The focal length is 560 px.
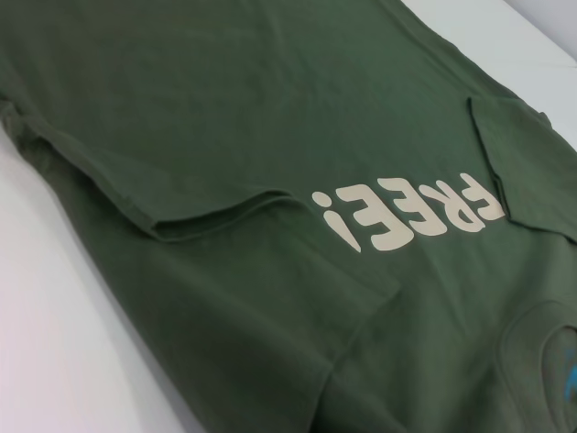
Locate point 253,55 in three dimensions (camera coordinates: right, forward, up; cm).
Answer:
(-2.8, 45.1, 12.9)

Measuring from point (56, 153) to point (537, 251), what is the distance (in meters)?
0.34

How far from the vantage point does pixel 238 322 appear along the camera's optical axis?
25.7 cm

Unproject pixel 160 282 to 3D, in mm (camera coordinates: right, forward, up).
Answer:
(-59, 256, -30)

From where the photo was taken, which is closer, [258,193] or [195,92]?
[258,193]

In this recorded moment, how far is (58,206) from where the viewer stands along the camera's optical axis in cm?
26.7

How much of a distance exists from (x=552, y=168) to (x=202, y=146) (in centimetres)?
35.4

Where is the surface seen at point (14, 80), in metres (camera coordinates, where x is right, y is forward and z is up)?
(-0.150, 0.309, 0.075)

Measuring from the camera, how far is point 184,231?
0.923 ft

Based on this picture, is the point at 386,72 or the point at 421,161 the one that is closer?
the point at 421,161

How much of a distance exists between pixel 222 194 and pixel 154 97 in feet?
0.29

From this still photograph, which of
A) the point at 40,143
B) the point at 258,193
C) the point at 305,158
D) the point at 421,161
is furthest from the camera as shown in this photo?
the point at 421,161

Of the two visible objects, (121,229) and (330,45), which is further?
(330,45)

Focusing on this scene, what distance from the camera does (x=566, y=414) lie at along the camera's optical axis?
30.9 cm

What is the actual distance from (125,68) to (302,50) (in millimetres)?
182

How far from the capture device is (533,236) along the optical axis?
433mm

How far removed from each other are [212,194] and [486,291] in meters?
0.18

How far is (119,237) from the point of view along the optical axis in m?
0.27

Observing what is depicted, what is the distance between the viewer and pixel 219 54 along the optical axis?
42.9 centimetres

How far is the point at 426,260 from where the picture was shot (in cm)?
35.5

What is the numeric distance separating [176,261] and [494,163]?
0.33 metres

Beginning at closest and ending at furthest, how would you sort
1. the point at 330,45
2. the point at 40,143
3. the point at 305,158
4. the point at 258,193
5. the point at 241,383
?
1. the point at 241,383
2. the point at 40,143
3. the point at 258,193
4. the point at 305,158
5. the point at 330,45

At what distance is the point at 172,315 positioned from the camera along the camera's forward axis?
24.6cm
